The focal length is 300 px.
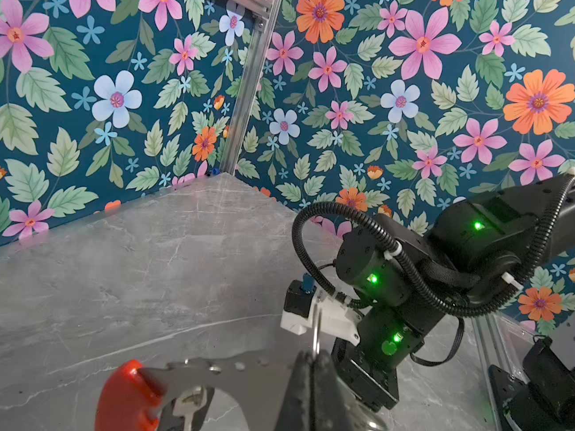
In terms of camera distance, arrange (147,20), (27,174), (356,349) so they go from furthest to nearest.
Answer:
(147,20)
(27,174)
(356,349)

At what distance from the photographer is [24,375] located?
32.7 centimetres

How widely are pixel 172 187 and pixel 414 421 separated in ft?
2.054

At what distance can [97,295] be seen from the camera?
421 mm

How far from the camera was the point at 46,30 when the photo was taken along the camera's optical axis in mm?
382

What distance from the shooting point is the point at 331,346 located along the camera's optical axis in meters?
0.479

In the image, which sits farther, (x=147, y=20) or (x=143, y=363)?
(x=147, y=20)

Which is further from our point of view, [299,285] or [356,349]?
[299,285]

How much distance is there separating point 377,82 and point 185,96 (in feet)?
1.396

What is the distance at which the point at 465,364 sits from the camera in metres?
0.530

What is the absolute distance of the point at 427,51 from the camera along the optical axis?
60.0cm

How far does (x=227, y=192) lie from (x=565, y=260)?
796mm

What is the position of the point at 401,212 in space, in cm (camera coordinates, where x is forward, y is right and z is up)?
(74.0, 29.4, 0.8)

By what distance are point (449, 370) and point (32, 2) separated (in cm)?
76.5

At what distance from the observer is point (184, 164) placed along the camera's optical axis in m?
0.726

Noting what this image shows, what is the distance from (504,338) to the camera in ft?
2.050

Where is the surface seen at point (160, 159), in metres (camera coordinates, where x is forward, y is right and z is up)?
(0.648, -0.263, 0.113)

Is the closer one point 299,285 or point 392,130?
point 299,285

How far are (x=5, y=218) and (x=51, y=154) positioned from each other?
9.7 centimetres

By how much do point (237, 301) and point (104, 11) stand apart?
43.4cm

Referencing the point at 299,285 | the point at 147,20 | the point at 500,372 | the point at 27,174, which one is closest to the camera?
the point at 299,285

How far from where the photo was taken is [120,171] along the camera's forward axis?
0.575 meters

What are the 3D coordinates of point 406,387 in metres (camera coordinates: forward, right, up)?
(0.452, 0.185, -0.245)
